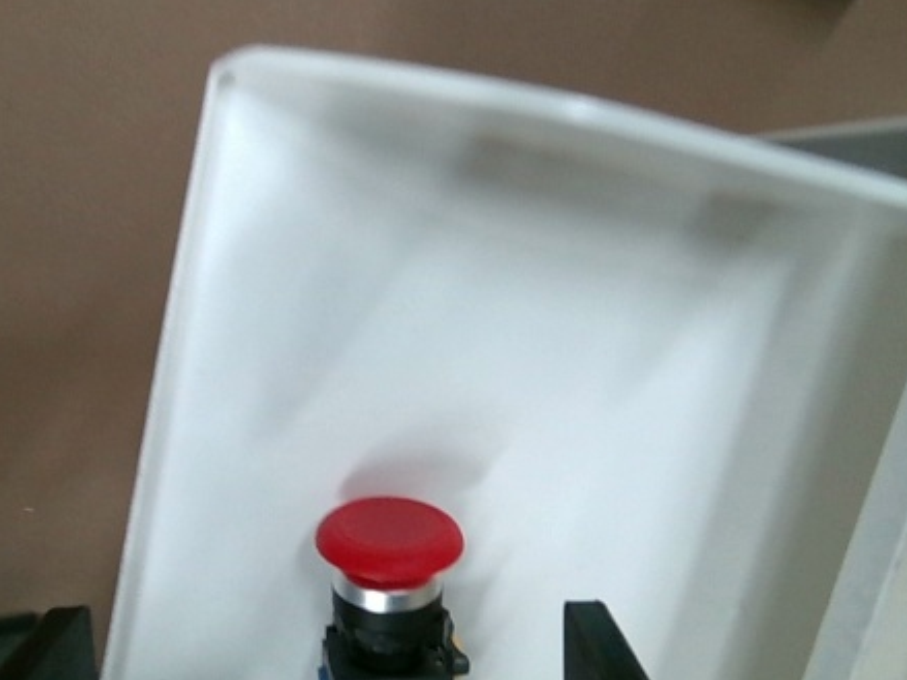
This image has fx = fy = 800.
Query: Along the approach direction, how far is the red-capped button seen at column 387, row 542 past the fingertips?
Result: Approx. 0.036m.
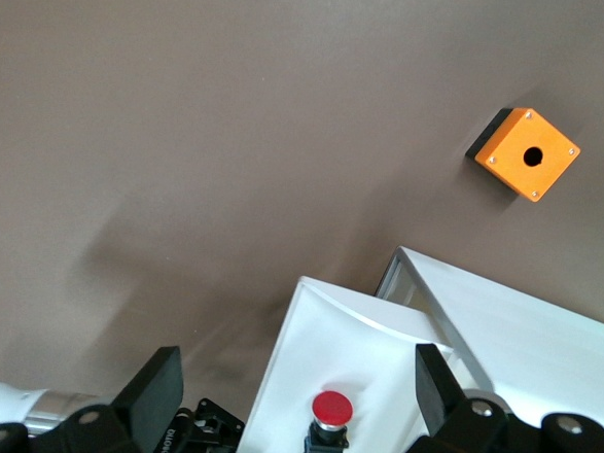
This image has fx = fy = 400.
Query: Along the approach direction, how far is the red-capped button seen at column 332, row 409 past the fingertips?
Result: Approx. 0.174m.
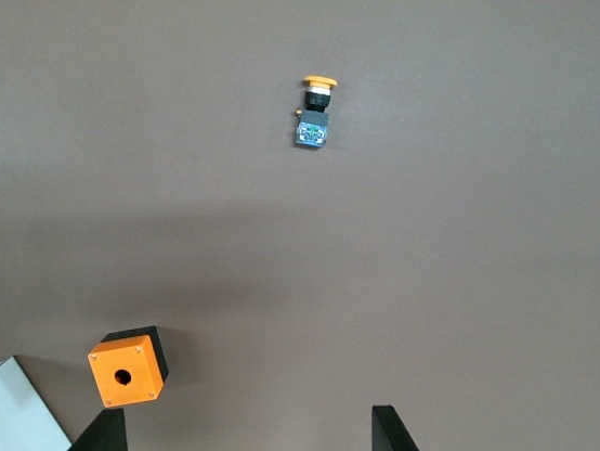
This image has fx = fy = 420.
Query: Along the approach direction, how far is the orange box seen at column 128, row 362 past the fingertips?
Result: Approx. 0.353m.
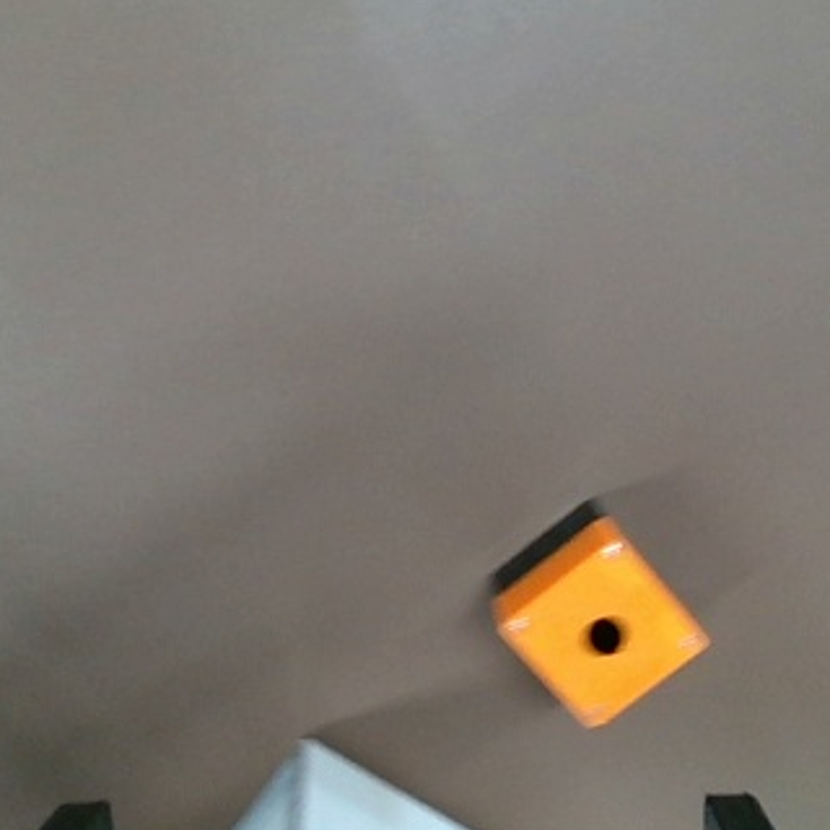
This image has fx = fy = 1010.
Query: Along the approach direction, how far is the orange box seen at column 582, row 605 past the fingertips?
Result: Approx. 0.323m.
